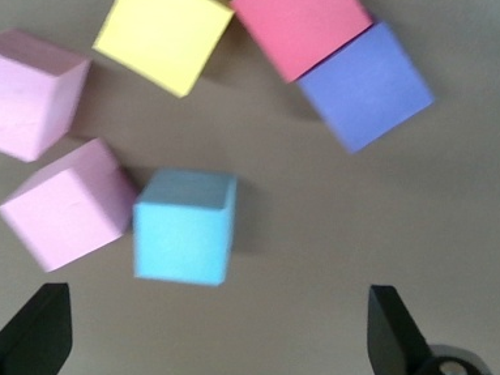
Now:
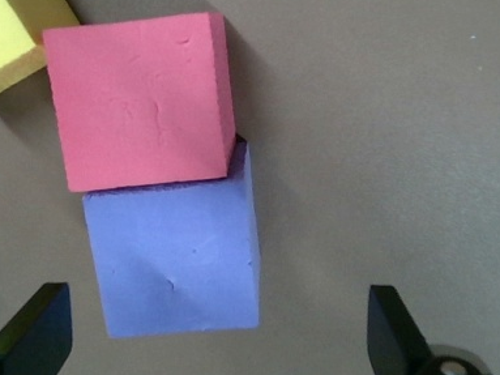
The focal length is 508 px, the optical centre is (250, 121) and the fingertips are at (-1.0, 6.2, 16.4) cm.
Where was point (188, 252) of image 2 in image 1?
[372, 79]
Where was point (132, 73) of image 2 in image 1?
out of view
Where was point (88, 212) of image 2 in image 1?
[305, 87]
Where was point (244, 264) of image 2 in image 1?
[407, 69]
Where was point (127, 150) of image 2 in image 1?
[310, 41]
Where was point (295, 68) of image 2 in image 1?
out of view
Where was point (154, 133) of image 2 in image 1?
[320, 23]
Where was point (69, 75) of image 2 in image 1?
[258, 17]
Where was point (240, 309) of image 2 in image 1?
[420, 96]
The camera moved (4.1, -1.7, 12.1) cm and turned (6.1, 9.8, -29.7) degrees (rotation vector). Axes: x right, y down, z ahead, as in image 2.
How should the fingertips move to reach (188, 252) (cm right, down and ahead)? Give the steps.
Match in image 1: (372, 79)
Lens distortion: small
Corrected for the turn = (372, 79) rotated by (-6.1, -9.8, 29.7) degrees = (278, 174)
Parallax in x = 278 - 188 = 90 px
Pixels from centre = 278 - 250 = 28 px
Depth = (focal length · move right - pixels from centre · move ahead) / parallax = (508 · 4.1 - 28 · 12.1) / 90 = (2082.8 - 338.8) / 90 = 1744 / 90 = 19.4 cm
Right of the camera = (x - centre x) · depth / focal length = (188 - 250) · 19.4 / 508 = -2.4 cm
Down from the camera = (y - centre y) · depth / focal length = (252 - 121) · 19.4 / 508 = 5.0 cm
Offset = (right, down, depth) - fingertips = (-2.4, 5.0, 19.4) - (-1.0, 6.2, 16.4) = (-1.4, -1.2, 3.0) cm
Between the fingers? no
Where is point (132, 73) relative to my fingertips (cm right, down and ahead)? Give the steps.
Match in image 1: out of view, so can't triangulate
Estimated depth ≈ 17.7 cm
Right of the camera = (x - centre x) · depth / focal length = (132 - 250) · 17.7 / 508 = -4.1 cm
Down from the camera = (y - centre y) · depth / focal length = (73 - 121) · 17.7 / 508 = -1.7 cm
Offset = (right, down, depth) - fingertips = (-4.1, -1.7, 17.7) - (-1.0, 6.2, 16.4) = (-3.1, -7.9, 1.3) cm
Between the fingers? no
